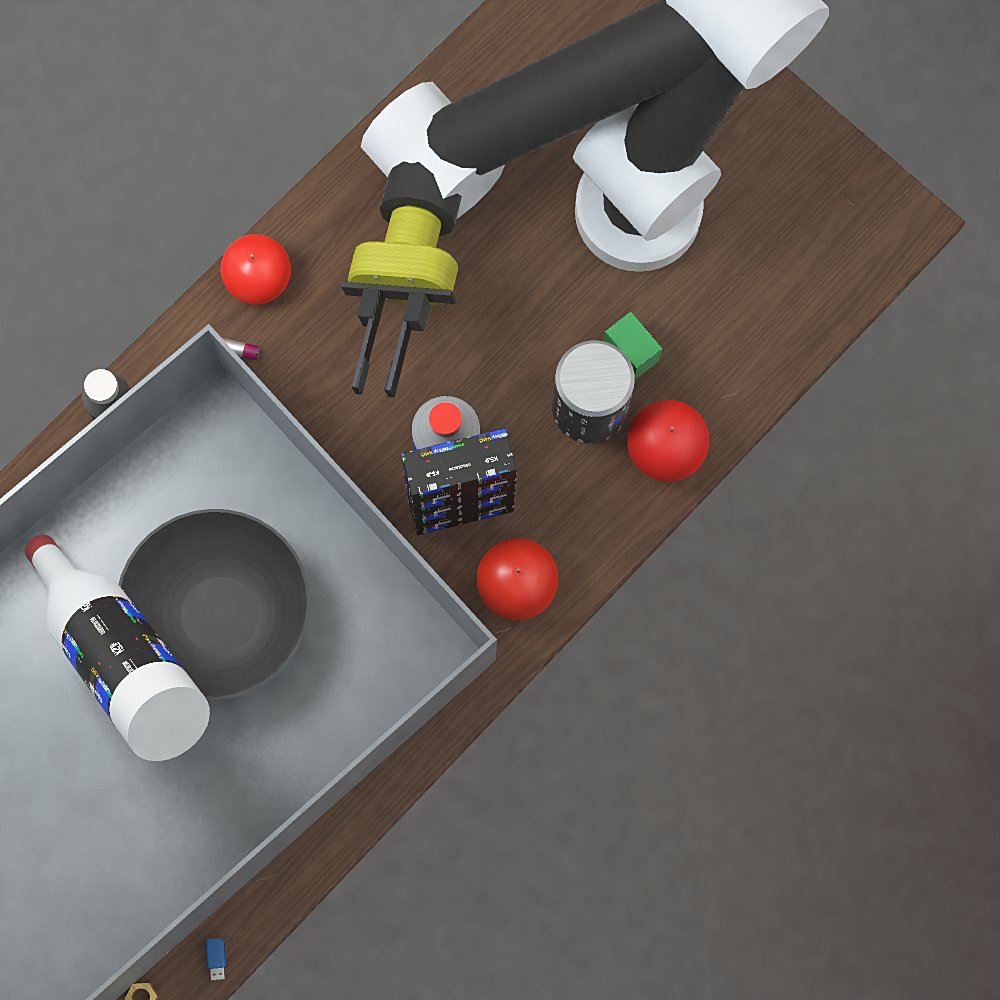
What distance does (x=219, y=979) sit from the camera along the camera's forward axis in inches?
82.88

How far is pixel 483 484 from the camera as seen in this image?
2.070 metres

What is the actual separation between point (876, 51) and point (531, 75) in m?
1.205

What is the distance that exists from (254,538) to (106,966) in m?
0.419

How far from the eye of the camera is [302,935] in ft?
9.467

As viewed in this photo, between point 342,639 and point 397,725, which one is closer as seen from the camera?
point 397,725

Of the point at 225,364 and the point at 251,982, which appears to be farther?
the point at 251,982

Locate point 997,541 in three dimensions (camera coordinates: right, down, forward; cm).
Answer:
(65.4, 5.5, 300.8)

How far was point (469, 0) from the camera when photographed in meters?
3.172

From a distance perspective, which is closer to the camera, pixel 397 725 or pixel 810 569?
pixel 397 725

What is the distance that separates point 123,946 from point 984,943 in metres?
1.243

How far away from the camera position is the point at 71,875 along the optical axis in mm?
2131

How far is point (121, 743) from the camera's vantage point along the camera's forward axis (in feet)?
7.082

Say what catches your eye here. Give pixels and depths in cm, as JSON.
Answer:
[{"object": "bottle", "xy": [120, 657], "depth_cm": 198.1}, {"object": "plug", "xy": [216, 958], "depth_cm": 210.7}]

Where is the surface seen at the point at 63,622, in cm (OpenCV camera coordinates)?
(-39.0, 11.0, 204.7)

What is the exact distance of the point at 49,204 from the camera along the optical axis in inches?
122.03

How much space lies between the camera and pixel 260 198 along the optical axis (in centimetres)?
310.4

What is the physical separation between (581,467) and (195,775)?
1.551 feet
